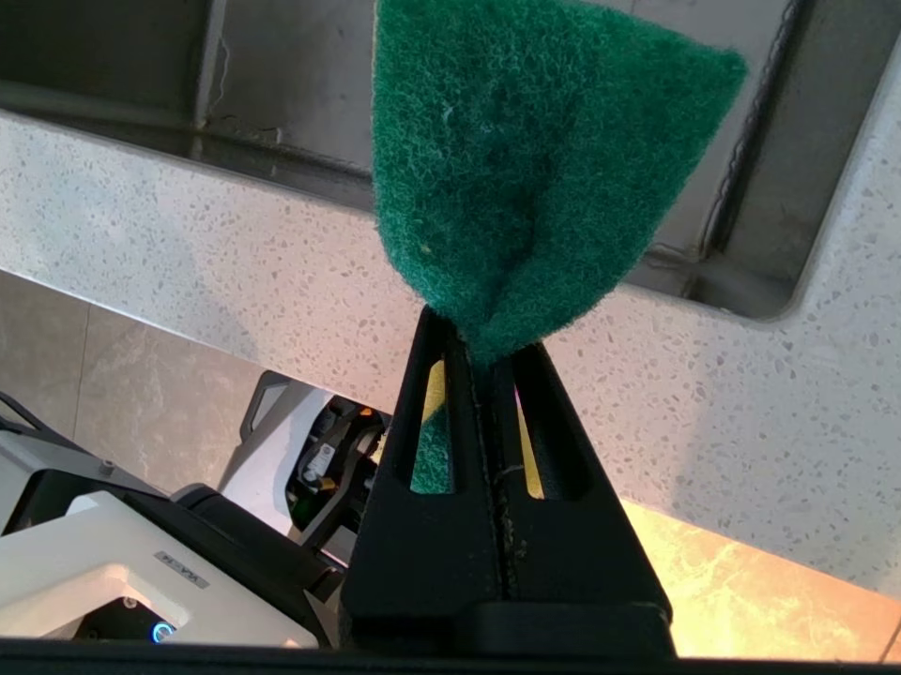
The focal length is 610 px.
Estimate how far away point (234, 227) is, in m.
0.35
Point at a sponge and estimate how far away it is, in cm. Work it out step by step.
Location: (526, 159)
Edge pixels: (373, 183), (686, 183)
Size in pixels = 686 - 373 = 313 px
Real size ≈ 5.1 cm
Distance = focal length * real size / size in pixels = 610 * 5.1 / 313 = 9.9 cm
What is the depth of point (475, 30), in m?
0.09
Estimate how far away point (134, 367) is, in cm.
156.6
